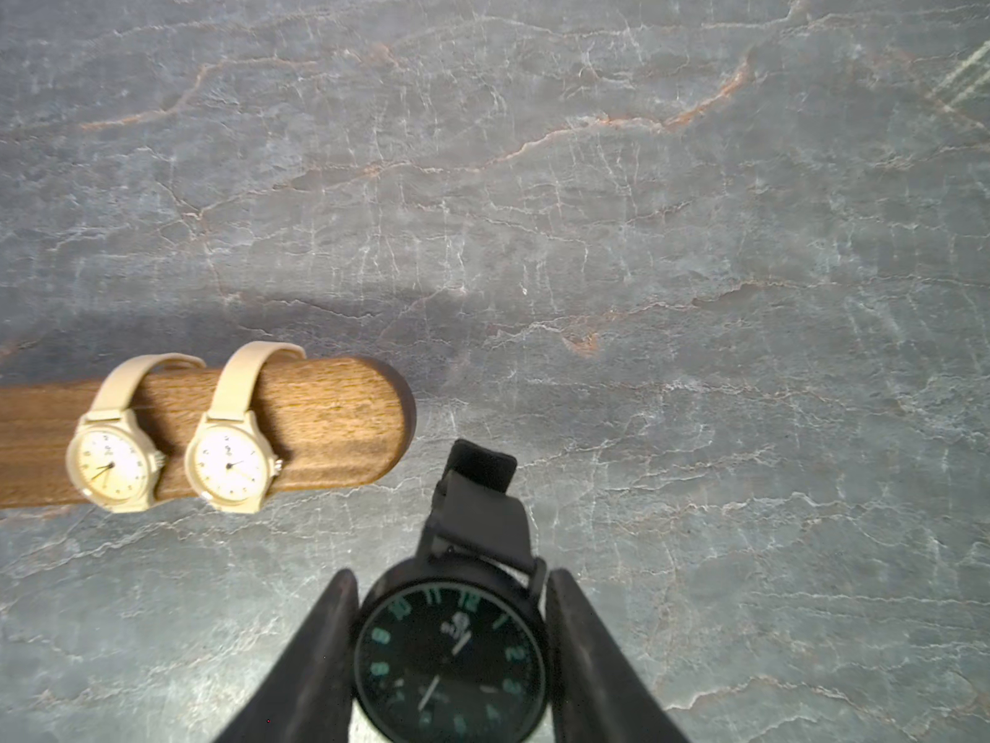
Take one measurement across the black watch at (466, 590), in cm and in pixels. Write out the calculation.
True span ≈ 3.3 cm
Edge pixels: (369, 592), (541, 590)
Span in pixels = √((541 − 369)² + (592 − 590)²) = 172 px
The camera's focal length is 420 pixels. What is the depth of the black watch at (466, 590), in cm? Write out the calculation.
Depth = focal length × true span / span in pixels = 420 × 3.3 / 172 = 8.1 cm
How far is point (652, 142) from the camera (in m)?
0.28
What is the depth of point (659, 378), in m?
0.24
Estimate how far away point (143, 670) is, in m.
0.22
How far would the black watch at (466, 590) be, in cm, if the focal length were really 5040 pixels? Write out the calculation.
Depth = focal length × true span / span in pixels = 5040 × 3.3 / 172 = 96.7 cm
